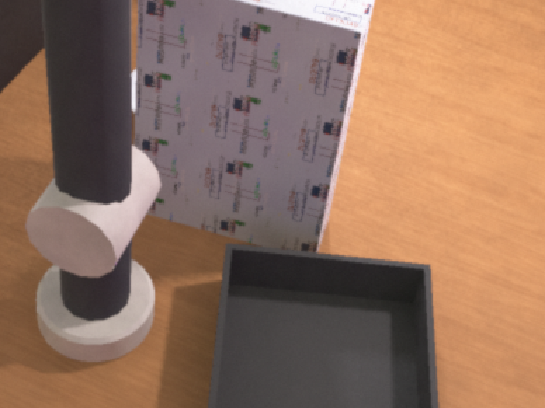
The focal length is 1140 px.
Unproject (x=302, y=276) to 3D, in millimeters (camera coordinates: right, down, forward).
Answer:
(29, 70, 1094)

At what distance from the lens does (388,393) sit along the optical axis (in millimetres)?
1045

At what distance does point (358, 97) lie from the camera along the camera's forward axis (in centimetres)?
131.0

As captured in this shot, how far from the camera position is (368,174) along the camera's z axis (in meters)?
1.229

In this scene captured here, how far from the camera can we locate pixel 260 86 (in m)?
0.991

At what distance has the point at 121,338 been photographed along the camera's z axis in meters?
1.021

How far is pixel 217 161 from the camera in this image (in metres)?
1.076

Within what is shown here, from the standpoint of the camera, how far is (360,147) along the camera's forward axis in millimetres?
1255

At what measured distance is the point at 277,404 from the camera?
102.6cm

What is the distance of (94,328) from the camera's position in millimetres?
1021
